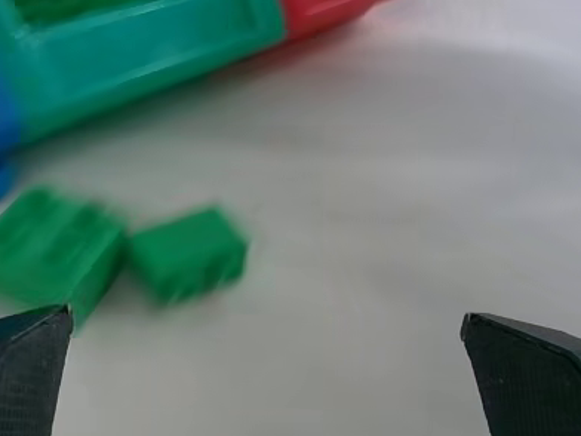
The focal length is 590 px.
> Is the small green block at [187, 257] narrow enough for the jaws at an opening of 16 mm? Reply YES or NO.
NO.
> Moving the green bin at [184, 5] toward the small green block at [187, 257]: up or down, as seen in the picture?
Down.
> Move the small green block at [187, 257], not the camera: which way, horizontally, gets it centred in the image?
Right.
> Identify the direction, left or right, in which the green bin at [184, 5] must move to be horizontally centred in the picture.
Right.
